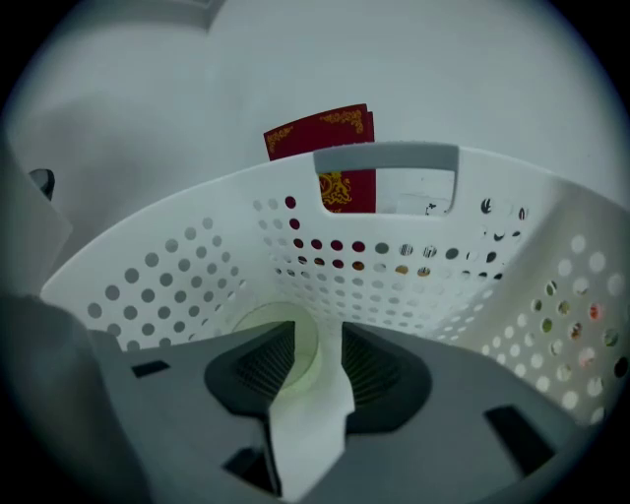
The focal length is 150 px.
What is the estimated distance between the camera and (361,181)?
0.618ft

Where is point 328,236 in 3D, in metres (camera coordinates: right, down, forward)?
(0.009, -0.008, 0.099)

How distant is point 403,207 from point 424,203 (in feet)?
0.124

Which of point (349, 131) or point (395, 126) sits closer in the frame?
point (349, 131)

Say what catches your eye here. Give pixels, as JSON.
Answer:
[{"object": "basket", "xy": [196, 276]}, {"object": "pale cup", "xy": [301, 347]}]

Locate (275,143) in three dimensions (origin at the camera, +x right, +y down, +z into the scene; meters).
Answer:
(-0.065, -0.172, 0.207)

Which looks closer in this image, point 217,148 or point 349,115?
point 349,115

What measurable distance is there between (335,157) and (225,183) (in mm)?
89

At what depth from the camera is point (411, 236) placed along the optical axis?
0.251 ft

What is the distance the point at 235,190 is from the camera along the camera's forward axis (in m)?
0.108

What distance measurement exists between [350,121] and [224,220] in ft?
0.601

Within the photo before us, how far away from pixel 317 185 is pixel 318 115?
6.14 inches

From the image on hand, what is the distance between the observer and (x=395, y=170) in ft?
0.823

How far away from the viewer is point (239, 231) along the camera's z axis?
124 mm

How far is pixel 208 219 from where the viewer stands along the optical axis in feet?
0.334

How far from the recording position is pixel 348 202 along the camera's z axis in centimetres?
21.5

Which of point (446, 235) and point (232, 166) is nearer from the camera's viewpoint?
point (446, 235)

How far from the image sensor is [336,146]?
174 millimetres
